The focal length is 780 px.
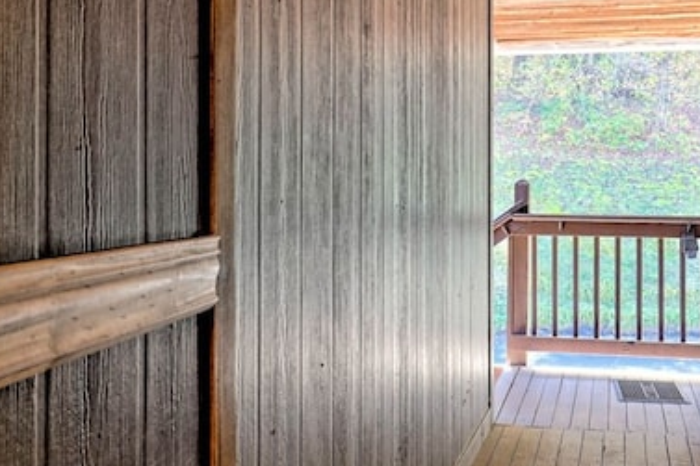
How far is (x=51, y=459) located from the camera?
81cm

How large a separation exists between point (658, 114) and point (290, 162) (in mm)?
11533

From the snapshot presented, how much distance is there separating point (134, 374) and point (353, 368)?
93 cm

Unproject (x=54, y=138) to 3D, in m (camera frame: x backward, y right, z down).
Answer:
(-0.80, -0.29, -0.10)

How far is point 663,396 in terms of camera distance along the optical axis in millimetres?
4330

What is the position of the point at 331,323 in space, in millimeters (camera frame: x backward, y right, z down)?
(-1649, -37, 188)

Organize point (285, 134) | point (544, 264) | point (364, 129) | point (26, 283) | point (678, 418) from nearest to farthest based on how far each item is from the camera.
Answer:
1. point (26, 283)
2. point (285, 134)
3. point (364, 129)
4. point (678, 418)
5. point (544, 264)

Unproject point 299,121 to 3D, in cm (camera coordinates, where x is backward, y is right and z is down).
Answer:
(-145, -9, -21)

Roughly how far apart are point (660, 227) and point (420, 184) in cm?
285

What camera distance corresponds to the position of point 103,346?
2.79ft

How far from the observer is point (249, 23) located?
1239 mm

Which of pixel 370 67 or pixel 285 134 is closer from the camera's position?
pixel 285 134

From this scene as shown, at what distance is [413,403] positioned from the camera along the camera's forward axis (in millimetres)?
2339

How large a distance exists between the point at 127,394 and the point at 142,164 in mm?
261

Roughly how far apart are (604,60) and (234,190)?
39.2 feet

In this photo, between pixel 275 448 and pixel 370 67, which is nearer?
pixel 275 448

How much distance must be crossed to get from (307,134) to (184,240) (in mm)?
536

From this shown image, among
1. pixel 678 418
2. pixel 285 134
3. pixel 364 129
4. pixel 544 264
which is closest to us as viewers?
pixel 285 134

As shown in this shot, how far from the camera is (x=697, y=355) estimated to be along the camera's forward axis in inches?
186

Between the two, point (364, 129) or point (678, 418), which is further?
point (678, 418)

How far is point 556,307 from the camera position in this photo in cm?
497

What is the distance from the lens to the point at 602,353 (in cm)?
474

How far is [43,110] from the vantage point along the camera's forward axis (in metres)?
0.79
